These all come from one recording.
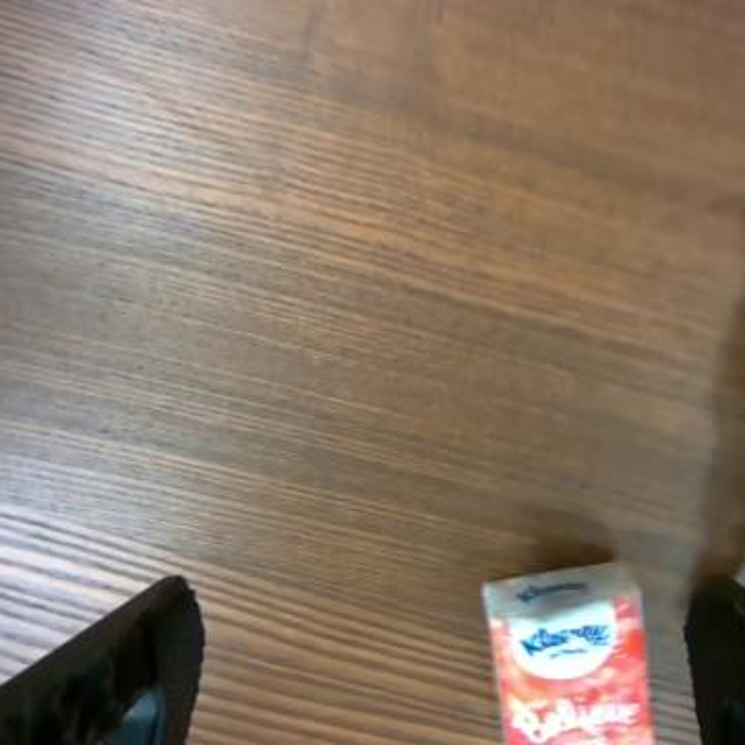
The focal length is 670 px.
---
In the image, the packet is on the right.
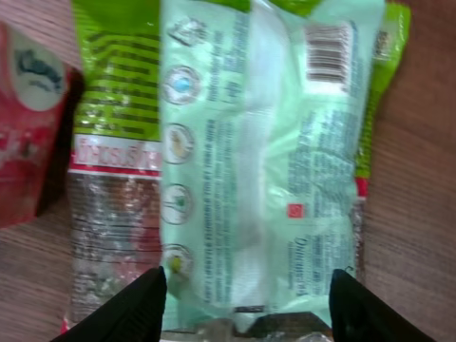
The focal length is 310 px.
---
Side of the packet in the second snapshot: left.
